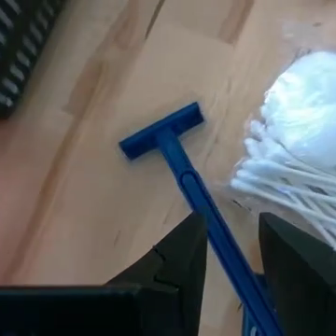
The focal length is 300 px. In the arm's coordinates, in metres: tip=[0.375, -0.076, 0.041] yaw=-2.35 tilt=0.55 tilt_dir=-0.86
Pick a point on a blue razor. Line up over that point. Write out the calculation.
Blue razor: at (184, 172)
Going straight down, the gripper lands at: (226, 225)
Offset right in the image ≈ -0.019 m
Offset up in the image ≈ 0.022 m
Image right, in the arm's axes = (cos(yaw), sin(yaw)) = (cos(-2.35), sin(-2.35)) = (-0.703, -0.711)
Image up, in the arm's axes = (-sin(yaw), cos(yaw)) = (0.711, -0.703)
Move = offset right × image right + offset up × image up = -0.019 × (-0.703, -0.711) + 0.022 × (0.711, -0.703) = (0.029, -0.002) m
Target = tip + move = (0.375, -0.076) + (0.029, -0.002) = (0.404, -0.078) m
Distance to move = √(0.029² + (-0.002)²) = 0.029 m
Already lined up (within 0.02 m)? 0.029 ≥ 0.02, so no
